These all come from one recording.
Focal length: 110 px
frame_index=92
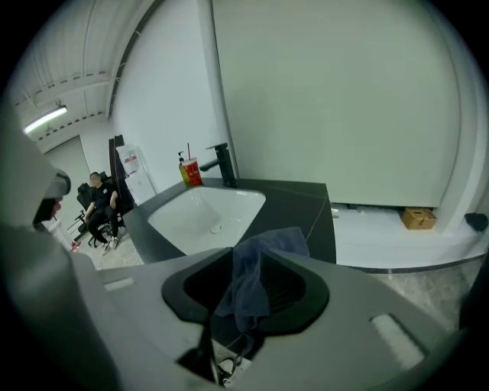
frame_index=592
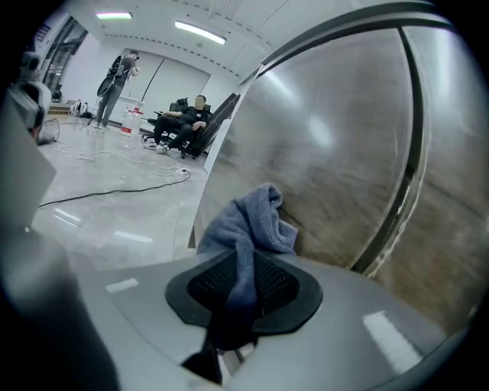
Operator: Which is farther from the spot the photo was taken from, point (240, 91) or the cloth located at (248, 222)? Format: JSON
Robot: {"estimate": "point (240, 91)"}
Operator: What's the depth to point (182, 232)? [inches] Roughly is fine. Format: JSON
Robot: {"estimate_in": 19}
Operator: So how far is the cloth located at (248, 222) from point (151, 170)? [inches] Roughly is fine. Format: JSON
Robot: {"estimate_in": 45}
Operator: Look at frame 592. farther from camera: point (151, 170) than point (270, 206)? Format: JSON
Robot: {"estimate": true}
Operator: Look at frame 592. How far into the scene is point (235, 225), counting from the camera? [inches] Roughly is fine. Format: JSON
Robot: {"estimate_in": 4}
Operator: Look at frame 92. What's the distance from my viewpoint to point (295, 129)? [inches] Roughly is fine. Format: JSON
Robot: {"estimate_in": 20}
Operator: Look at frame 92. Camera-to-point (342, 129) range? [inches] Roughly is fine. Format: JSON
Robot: {"estimate_in": 16}
